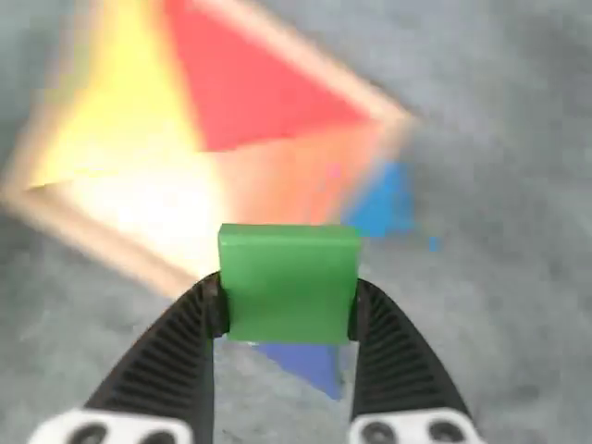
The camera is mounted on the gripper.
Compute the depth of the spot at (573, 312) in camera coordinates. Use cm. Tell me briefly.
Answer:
The camera is 19.9cm from the spot at (573, 312).
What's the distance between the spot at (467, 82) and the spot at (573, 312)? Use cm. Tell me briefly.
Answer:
My estimate is 12.0cm.
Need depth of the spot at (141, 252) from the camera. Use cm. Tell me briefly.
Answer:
About 17.7cm from the camera.
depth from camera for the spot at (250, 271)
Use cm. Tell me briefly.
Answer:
Roughly 11.2cm from the viewpoint.
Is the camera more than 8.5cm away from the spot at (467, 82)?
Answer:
yes
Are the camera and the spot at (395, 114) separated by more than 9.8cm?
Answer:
yes
